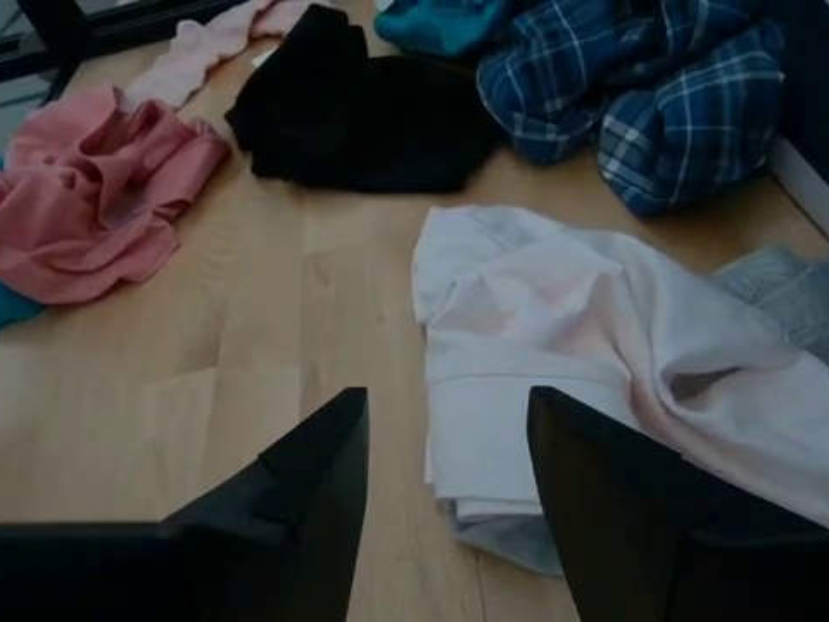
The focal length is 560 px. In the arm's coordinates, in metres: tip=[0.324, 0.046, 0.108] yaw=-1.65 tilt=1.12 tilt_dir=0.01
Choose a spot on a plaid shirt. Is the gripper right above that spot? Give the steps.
Plaid shirt: pixel (653, 71)
Spot straight below the gripper: (488, 589)
Gap right in the image ≈ 0.116 m
Gap up in the image ≈ 0.225 m
Image right, in the arm's axes = (cos(yaw), sin(yaw)) = (cos(-1.65), sin(-1.65)) = (-0.079, -0.997)
Image up, in the arm's axes = (-sin(yaw), cos(yaw)) = (0.997, -0.079)
Move = gap right × image right + gap up × image up = 0.116 × (-0.079, -0.997) + 0.225 × (0.997, -0.079) = (0.215, -0.133) m
Goal = tip + move = (0.324, 0.046) + (0.215, -0.133) = (0.539, -0.087) m
Length of the move = √(0.215² + (-0.133)²) = 0.253 m
Lined up (within 0.02 m)? 0.253 ≥ 0.02, so no
